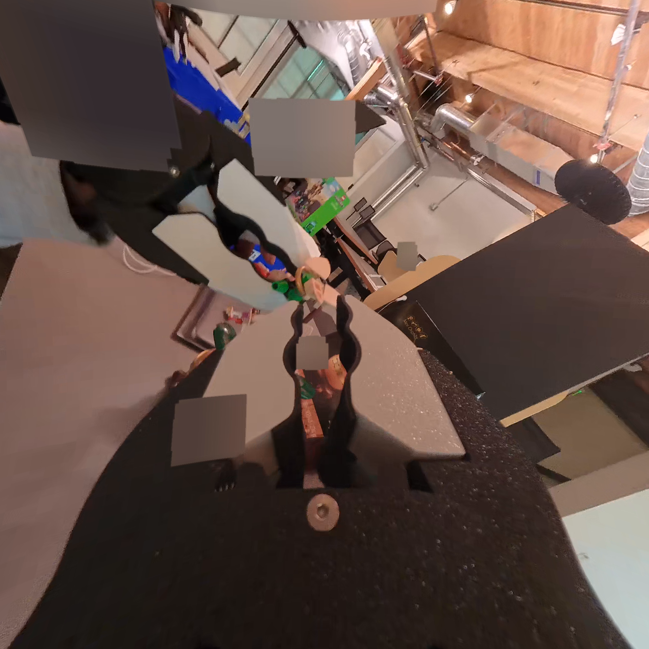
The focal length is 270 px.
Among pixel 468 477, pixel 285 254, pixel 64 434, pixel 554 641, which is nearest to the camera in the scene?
pixel 554 641

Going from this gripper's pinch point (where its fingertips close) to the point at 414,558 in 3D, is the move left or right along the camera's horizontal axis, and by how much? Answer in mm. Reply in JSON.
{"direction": "right", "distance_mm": 16}

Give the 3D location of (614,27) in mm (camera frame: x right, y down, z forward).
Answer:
(2455, -2509, 2303)

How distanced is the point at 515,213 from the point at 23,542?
5926 millimetres

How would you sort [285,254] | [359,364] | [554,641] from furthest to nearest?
[285,254] > [359,364] > [554,641]

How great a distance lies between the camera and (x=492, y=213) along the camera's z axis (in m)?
4.80

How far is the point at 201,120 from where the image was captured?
15.8 cm

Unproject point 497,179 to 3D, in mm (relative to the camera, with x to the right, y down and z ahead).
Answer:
(2995, -2503, 4717)

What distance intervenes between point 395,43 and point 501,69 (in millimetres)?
1628

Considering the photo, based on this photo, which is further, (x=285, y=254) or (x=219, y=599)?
(x=285, y=254)

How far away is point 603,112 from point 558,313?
11.902 feet

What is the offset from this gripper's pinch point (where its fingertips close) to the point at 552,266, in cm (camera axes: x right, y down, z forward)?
(41.1, -9.3, 34.6)

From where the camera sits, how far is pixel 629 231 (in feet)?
9.73

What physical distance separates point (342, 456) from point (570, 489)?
5392 mm

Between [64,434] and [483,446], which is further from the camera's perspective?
[64,434]

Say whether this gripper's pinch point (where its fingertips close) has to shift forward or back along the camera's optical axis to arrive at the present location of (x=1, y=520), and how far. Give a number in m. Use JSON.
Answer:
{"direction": "forward", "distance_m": 0.032}

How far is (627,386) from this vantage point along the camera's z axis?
15.246ft

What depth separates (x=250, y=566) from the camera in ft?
0.14

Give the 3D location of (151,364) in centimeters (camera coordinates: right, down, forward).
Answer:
(-20.2, 4.6, 31.8)

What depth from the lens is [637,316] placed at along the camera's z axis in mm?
412

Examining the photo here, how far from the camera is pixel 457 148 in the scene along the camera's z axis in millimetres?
4341

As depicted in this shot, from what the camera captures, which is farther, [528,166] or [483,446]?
[528,166]

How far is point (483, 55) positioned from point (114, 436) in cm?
528.9

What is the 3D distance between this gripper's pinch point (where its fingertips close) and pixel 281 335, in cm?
4.8

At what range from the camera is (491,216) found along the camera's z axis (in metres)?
4.79

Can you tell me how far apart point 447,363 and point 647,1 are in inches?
146.35

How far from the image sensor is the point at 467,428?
0.224 feet
